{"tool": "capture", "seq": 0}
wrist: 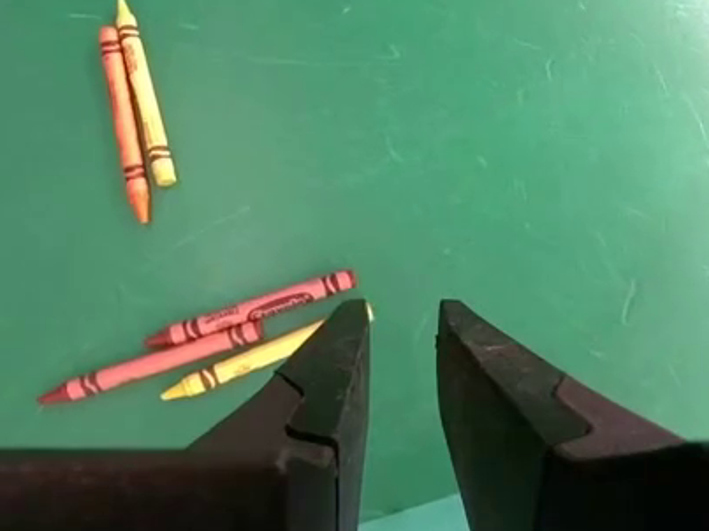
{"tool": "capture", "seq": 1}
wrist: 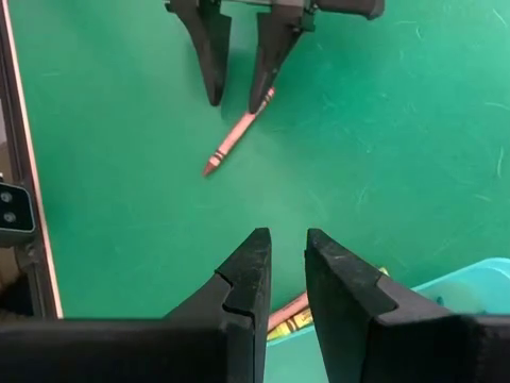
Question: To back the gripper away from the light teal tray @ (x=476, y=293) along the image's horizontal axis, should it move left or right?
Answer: Left.

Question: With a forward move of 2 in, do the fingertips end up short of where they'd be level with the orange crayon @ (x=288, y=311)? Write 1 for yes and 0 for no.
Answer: 1

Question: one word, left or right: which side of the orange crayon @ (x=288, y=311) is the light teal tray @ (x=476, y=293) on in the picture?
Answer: Right.

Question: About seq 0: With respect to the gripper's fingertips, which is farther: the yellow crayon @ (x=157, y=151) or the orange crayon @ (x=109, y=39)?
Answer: The orange crayon.

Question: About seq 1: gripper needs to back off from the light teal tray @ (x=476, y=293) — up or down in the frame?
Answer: Up.

